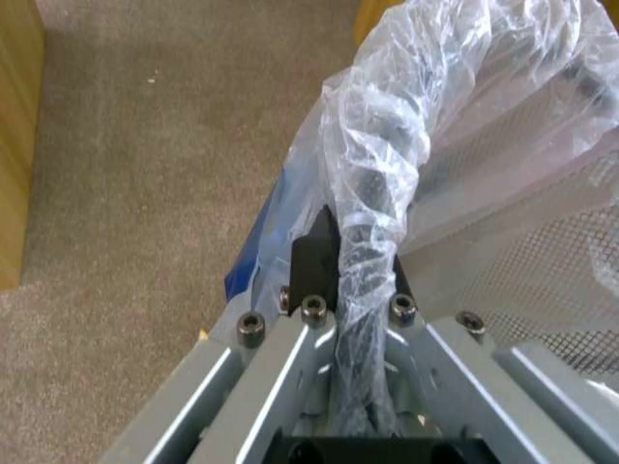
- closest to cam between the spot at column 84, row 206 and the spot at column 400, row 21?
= spot at column 400, row 21
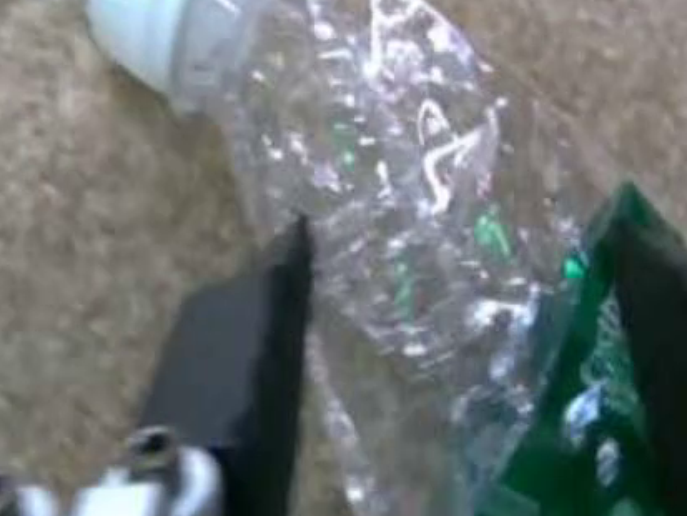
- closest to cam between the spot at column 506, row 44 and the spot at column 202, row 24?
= spot at column 202, row 24
